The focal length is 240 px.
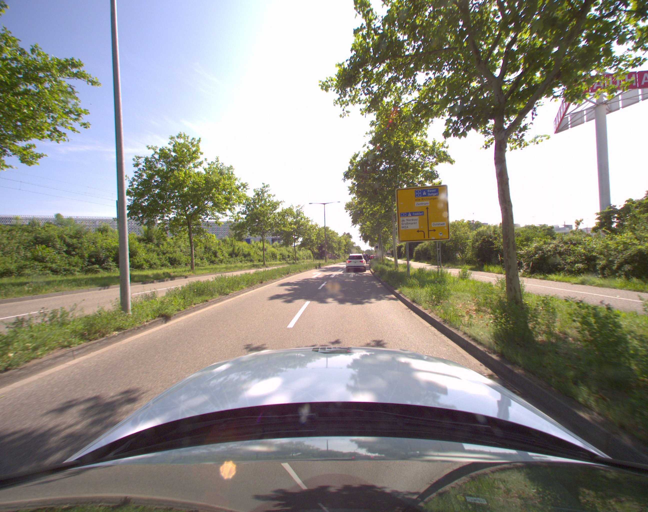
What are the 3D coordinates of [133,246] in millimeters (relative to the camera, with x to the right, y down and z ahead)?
(-24208, -961, 30078)

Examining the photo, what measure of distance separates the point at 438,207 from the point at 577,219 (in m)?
15.4

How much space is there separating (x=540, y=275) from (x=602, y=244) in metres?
2.59

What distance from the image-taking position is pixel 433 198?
43.3 ft

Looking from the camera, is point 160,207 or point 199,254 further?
point 199,254

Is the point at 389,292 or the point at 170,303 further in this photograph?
the point at 389,292

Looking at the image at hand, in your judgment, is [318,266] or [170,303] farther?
[318,266]

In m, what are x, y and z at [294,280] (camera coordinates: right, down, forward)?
(-2.14, 1.63, 15.18)

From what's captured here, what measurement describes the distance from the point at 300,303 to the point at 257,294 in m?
2.98

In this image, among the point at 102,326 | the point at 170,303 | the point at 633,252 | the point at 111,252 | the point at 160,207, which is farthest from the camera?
the point at 111,252

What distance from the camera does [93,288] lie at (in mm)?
11854

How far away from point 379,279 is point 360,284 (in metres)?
1.64

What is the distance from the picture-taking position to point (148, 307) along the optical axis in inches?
252

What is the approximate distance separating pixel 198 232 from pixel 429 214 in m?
21.5

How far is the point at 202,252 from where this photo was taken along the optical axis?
4399cm

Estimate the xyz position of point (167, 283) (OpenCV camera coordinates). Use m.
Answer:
(-10.01, 1.79, 15.11)

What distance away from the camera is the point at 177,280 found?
56.4 ft

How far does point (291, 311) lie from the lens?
677cm

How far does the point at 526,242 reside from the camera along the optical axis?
1586 centimetres

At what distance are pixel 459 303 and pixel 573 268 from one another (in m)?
9.41

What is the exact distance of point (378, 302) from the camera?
7854 millimetres

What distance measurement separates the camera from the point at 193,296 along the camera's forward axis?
6912 millimetres

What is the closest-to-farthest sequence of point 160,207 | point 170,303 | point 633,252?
point 170,303, point 633,252, point 160,207
